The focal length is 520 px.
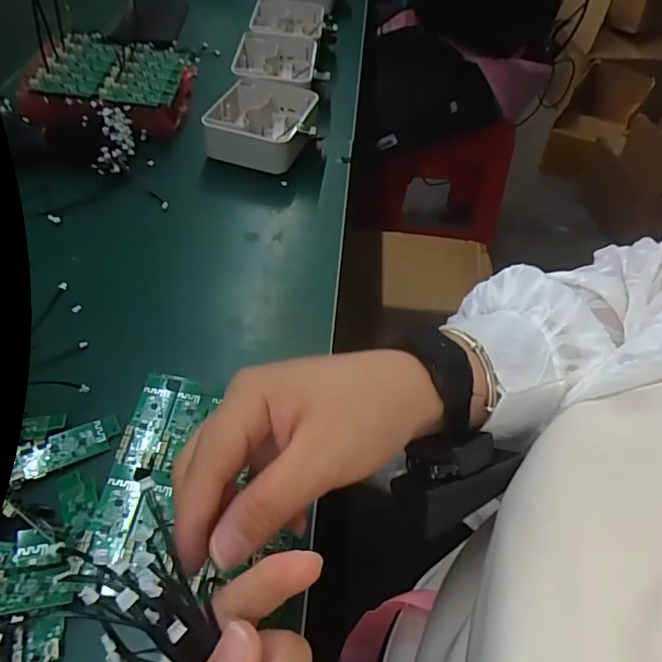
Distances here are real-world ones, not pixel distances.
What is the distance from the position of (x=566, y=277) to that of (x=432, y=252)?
2.438ft

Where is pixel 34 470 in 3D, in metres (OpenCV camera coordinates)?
(-0.191, 0.089, 0.331)

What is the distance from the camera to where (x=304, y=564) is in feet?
0.62

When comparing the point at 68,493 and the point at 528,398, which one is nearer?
the point at 528,398

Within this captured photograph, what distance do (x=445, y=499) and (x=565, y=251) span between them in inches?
64.39

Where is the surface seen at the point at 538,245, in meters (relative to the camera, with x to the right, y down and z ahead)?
(0.670, -0.276, 1.665)

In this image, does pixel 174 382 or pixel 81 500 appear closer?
pixel 81 500

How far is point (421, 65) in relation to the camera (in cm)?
105.1

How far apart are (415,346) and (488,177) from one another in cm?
127.8

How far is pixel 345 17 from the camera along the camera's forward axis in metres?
0.88

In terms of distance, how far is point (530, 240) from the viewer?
164.8 centimetres

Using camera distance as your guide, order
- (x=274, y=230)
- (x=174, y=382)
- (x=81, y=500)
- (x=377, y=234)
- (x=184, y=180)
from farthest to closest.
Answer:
(x=377, y=234)
(x=184, y=180)
(x=274, y=230)
(x=174, y=382)
(x=81, y=500)

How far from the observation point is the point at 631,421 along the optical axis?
0.699ft

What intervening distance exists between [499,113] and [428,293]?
410 millimetres

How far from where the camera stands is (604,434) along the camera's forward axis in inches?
8.81

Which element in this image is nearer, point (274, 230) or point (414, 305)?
point (274, 230)

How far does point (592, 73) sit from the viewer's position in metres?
1.86

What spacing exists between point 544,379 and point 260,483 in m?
0.17

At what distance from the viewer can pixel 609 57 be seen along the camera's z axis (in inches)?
73.95

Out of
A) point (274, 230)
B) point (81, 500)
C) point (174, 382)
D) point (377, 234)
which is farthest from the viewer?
point (377, 234)

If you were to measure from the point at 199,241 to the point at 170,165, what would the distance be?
137 mm

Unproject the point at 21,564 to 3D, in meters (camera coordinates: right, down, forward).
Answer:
(-0.175, 0.132, 0.292)

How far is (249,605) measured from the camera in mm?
195
